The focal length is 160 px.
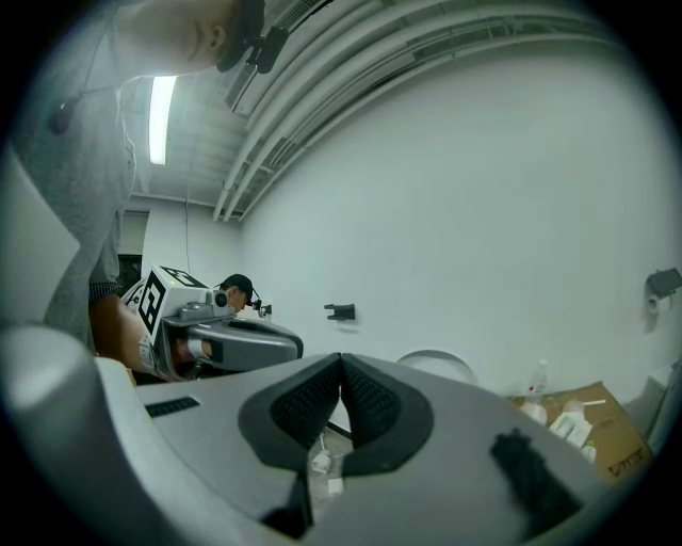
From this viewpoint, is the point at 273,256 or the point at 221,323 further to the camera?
the point at 273,256

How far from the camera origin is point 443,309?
0.63 meters

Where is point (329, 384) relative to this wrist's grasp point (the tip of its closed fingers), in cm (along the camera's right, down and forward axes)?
(-0.2, 1.8, -1.7)

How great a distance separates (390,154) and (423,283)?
0.75 meters

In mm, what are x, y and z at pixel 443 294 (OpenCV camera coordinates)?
(439, 101, 638)

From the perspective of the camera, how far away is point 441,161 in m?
0.62

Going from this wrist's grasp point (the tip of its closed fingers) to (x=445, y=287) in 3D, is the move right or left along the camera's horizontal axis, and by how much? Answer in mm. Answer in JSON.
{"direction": "right", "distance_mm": 453}

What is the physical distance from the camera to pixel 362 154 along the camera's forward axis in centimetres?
91.1

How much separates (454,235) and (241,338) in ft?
2.57

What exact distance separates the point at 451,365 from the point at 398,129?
3.955 ft

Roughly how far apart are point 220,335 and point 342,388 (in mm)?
103

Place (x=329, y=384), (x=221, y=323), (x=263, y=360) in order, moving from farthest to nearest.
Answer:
(x=221, y=323) > (x=263, y=360) > (x=329, y=384)

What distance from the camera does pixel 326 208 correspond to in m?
1.11

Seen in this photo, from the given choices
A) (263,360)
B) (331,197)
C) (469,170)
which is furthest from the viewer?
(331,197)

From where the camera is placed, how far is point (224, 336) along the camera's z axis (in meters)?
0.10

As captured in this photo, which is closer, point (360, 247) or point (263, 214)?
point (360, 247)

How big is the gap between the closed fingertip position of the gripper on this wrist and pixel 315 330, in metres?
1.14

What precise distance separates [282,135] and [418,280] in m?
1.54

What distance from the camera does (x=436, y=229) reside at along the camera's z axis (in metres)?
0.66

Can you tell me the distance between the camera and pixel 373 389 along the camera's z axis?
70 mm

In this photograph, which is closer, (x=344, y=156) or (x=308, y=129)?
(x=344, y=156)

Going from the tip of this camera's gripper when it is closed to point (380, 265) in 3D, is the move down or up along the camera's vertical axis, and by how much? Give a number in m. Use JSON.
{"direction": "up", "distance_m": 0.091}

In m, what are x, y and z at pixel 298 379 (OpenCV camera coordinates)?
(-0.022, 0.053, 0.069)

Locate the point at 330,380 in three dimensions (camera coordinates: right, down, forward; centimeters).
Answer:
(-0.9, 6.9, 9.1)

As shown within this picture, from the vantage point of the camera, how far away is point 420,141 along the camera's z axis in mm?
677

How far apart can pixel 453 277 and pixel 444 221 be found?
0.26 meters

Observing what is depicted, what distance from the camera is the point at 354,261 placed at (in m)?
0.95
